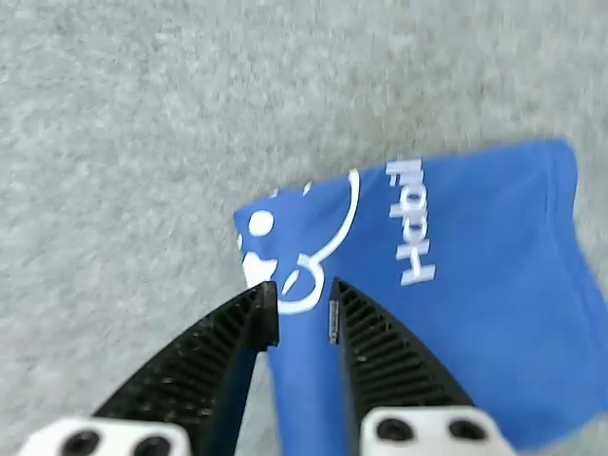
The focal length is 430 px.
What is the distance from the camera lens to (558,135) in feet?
0.82

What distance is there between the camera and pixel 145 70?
9.32 inches

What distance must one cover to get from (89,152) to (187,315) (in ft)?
0.33

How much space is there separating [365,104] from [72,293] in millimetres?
184

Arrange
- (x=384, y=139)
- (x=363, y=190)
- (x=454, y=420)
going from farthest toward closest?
(x=384, y=139)
(x=363, y=190)
(x=454, y=420)

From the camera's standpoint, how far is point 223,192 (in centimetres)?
23.1

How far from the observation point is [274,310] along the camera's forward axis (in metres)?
0.12

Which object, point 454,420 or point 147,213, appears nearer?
point 454,420

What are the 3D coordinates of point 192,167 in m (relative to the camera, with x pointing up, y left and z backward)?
(0.030, 0.054, -0.231)

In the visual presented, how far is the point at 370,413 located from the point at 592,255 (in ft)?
0.73

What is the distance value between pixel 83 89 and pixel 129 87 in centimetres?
2.4

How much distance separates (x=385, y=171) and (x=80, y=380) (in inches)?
7.18

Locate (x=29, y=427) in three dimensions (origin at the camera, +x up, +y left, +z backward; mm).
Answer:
(-99, 127, -209)

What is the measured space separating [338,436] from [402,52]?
20.4 centimetres

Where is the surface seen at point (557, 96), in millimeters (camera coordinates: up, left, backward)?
(74, -154, -252)

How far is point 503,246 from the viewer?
8.84 inches

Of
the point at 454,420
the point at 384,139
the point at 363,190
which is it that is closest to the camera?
the point at 454,420

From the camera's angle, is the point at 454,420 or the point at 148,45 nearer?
the point at 454,420

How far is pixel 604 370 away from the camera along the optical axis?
22.3cm

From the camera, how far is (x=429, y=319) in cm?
21.3

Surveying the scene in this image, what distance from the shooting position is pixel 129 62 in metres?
0.24

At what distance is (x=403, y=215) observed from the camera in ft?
0.71

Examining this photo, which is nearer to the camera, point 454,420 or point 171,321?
point 454,420
